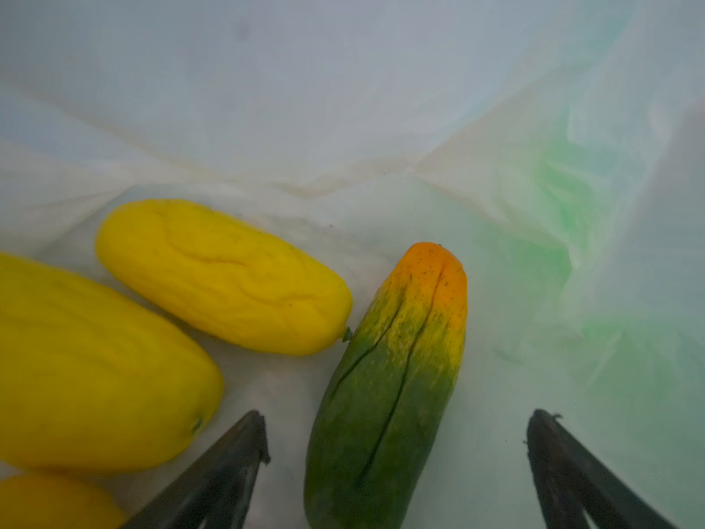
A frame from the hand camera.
Report the depth difference of the spot at pixel x=305, y=293 with respect to the spot at pixel x=398, y=434. [mm]
Answer:
Roughly 23mm
From where this photo was taken, how far away is the spot at pixel x=80, y=391 (mm)?
Answer:
Roughly 106mm
How far back from the lens is the spot at pixel x=72, y=314 (mm)?
Answer:
Roughly 115mm
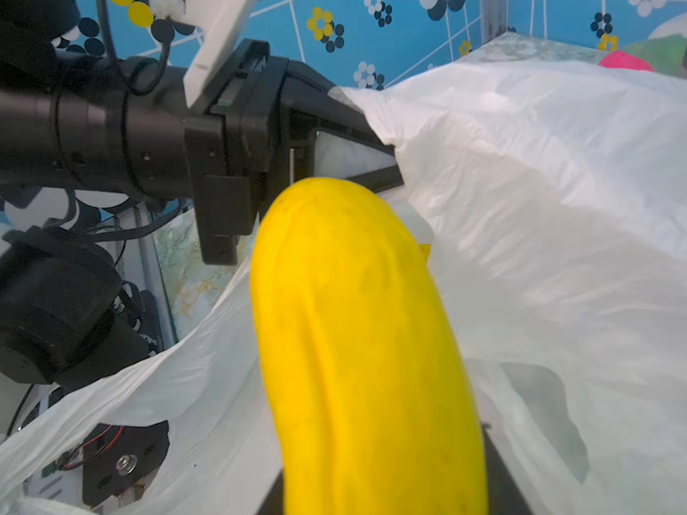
Report the depth difference of the spot at pixel x=90, y=166 with respect to the spot at pixel x=550, y=206. [mm]
Answer:
Roughly 40mm
From where this photo was taken, how far away is the spot at pixel x=585, y=86 (mm)?
Answer:
Roughly 141mm
How far back from the lens is the spot at pixel x=439, y=4 (mm)?
Answer:
Roughly 672mm
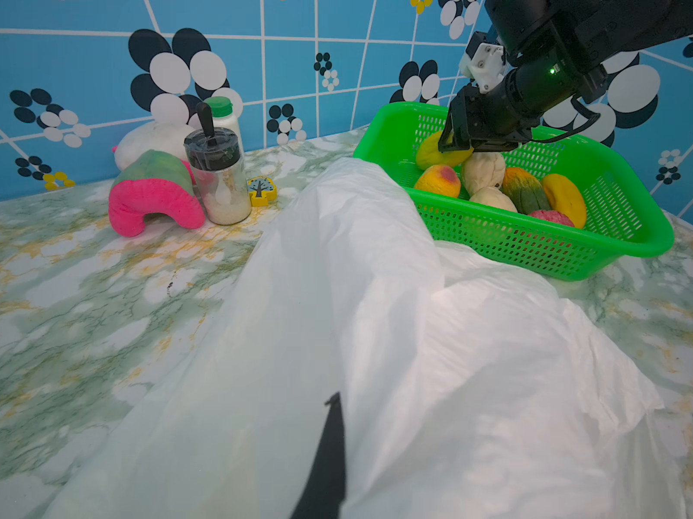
Report the depth difference of the spot at pixel x=584, y=175 with respect to the spot at pixel x=154, y=379. [mm]
Answer:
Roughly 193mm
From where this photo was taken, how far away is the spot at pixel x=111, y=247 (mm)?
Answer:
Roughly 378mm
How far back from the lens is the spot at pixel x=308, y=59 (mm)?
Answer:
Roughly 534mm
